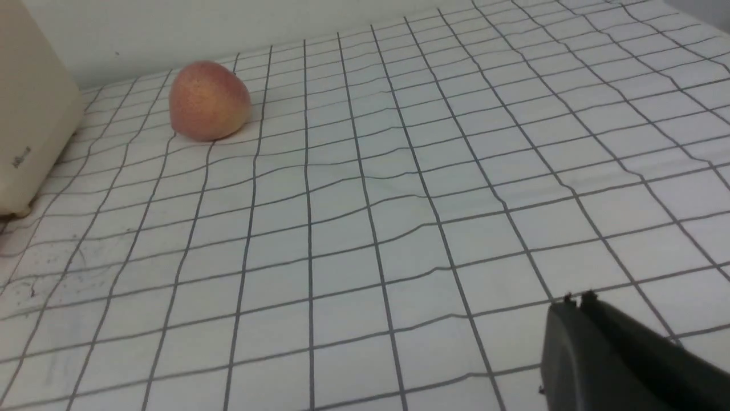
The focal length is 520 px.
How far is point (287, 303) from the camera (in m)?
0.334
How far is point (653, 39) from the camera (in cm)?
52.0
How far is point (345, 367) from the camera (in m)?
0.289
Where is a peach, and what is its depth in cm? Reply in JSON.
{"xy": [209, 101], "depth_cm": 49.0}
